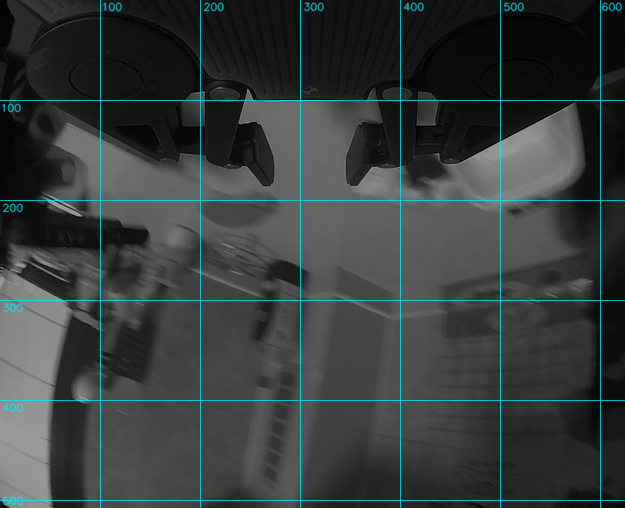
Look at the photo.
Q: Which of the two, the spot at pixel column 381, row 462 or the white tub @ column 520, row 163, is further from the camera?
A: the spot at pixel column 381, row 462
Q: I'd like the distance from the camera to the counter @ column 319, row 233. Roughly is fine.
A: 490 millimetres
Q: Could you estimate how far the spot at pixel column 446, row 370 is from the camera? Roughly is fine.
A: 515 millimetres
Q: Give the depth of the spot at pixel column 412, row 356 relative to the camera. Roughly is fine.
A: 594 millimetres
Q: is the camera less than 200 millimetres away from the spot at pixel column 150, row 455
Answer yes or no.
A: no
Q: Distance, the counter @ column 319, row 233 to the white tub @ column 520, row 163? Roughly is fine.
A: 339 millimetres
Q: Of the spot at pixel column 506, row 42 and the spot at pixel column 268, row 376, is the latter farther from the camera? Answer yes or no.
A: yes
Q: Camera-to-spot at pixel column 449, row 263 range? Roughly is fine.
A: 499 millimetres
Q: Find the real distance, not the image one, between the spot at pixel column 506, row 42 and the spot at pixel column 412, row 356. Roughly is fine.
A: 648 millimetres
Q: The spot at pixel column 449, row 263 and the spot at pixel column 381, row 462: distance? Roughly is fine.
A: 462 millimetres
